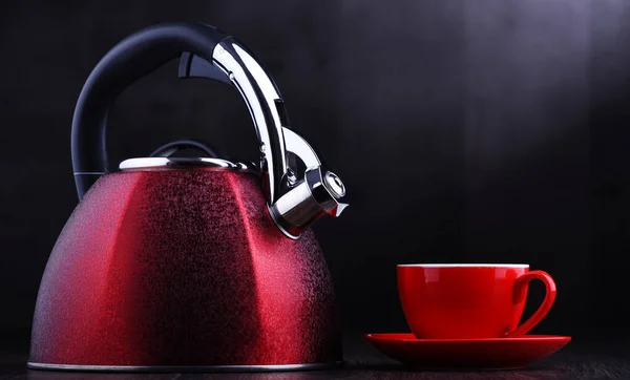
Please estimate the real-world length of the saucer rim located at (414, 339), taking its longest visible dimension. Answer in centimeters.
15.2cm
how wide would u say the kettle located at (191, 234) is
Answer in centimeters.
23.7cm
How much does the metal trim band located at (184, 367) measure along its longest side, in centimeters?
21.1cm
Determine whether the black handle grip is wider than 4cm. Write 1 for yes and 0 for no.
0
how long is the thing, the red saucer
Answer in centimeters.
13.2cm
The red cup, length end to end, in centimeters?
10.8cm
